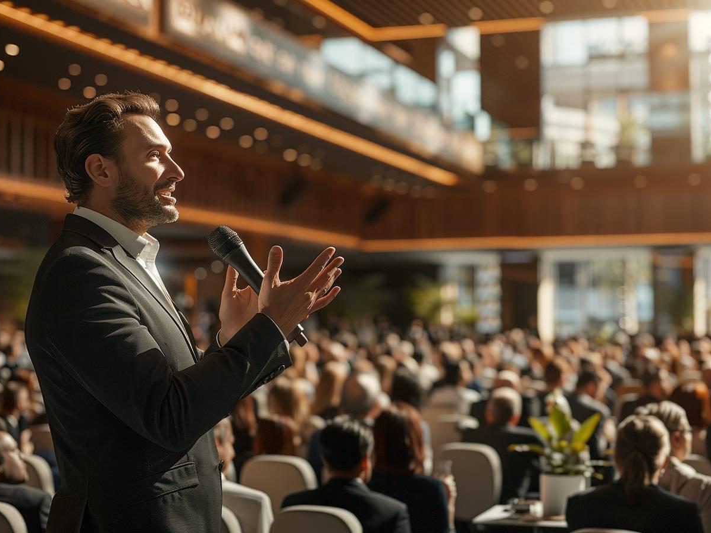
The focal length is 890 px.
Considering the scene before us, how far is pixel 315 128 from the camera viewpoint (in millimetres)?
15836

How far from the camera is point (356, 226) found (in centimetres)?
2611

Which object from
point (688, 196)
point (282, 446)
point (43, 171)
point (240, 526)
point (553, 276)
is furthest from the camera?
point (553, 276)

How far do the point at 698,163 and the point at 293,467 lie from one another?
21320mm

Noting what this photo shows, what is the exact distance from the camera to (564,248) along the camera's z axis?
25873 mm

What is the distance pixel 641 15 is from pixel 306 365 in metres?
11.7

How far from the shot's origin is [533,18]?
62.1ft

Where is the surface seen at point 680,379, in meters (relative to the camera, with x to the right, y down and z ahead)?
(3.57, 1.24, 9.80)

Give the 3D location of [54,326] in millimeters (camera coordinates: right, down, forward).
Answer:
(-530, 106, 1574)

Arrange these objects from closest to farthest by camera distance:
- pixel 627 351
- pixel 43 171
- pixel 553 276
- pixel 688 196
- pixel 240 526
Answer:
pixel 240 526
pixel 43 171
pixel 627 351
pixel 688 196
pixel 553 276

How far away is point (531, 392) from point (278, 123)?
7533 millimetres

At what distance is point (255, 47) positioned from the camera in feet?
39.0

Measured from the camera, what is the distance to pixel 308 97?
13.3m

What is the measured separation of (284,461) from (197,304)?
72.5ft

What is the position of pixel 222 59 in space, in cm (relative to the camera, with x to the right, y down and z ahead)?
(-164, -256, 1106)

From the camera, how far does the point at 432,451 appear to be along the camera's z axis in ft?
27.1

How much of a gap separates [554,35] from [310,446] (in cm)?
2629

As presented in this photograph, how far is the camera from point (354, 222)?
26.0 meters

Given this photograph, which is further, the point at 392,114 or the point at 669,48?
the point at 669,48

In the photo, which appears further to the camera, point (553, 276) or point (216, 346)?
point (553, 276)

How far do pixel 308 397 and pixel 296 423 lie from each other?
9.01ft

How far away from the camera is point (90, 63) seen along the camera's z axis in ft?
35.6

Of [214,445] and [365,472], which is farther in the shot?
[365,472]
